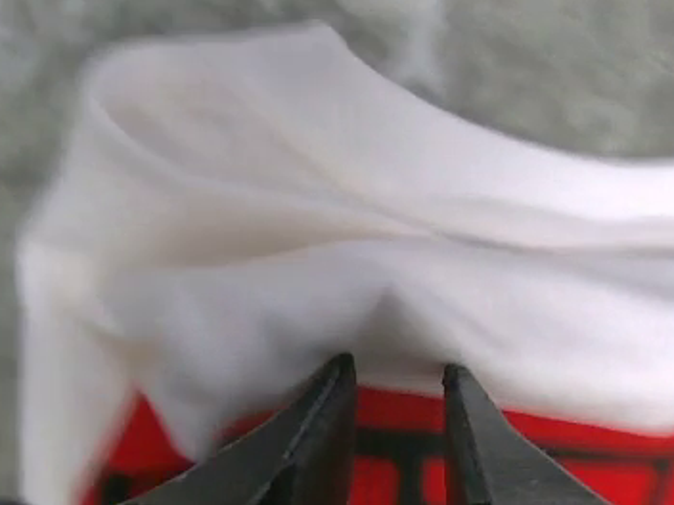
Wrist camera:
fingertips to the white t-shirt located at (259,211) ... 1.8 inches
